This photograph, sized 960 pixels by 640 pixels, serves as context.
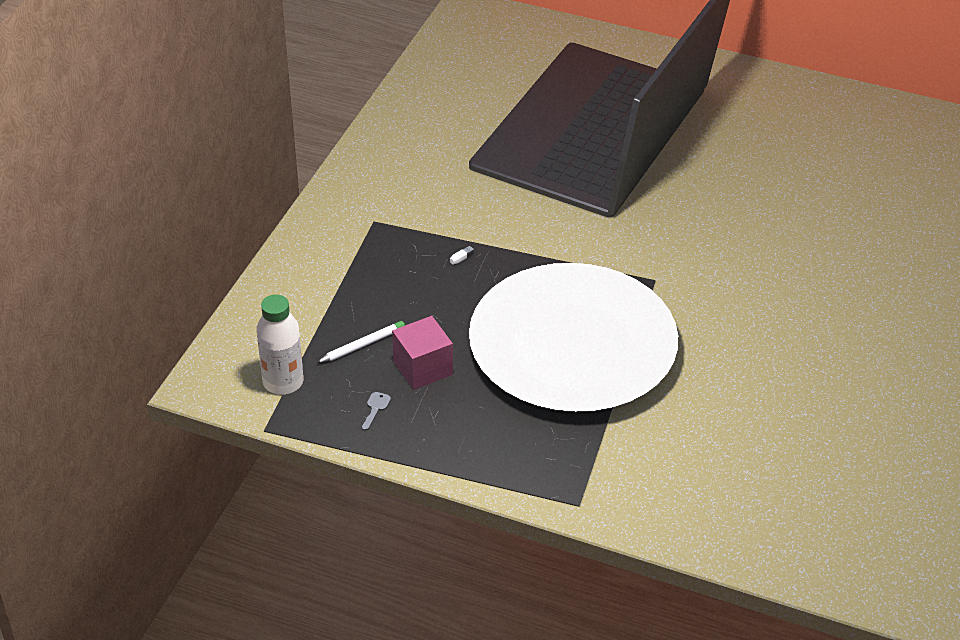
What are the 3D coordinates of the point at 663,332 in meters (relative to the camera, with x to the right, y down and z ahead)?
(0.211, 0.014, 2.001)

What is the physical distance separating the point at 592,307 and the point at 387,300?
0.243m

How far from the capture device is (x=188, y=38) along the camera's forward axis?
2.440 m

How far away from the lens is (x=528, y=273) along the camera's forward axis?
2064 millimetres

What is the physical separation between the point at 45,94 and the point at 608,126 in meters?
0.718

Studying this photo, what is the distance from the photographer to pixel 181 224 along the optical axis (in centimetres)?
257.9

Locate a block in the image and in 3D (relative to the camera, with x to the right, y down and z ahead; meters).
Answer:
(422, 352), at (-0.064, 0.036, 1.930)

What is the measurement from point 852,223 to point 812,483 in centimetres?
43.6

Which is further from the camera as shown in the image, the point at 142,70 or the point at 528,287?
the point at 142,70

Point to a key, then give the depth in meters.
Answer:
(376,406), 1.936 meters

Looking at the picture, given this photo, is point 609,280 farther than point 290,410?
Yes

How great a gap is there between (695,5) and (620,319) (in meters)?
0.581

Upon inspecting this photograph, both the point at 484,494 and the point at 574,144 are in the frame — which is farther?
the point at 574,144

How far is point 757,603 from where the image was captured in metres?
1.771

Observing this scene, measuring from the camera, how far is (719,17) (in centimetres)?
223.5

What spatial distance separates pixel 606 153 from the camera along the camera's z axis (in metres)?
2.243

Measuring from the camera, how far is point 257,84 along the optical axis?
2700mm

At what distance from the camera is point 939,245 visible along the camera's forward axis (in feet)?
7.023

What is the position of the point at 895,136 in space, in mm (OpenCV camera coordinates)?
(548, -242, 2293)
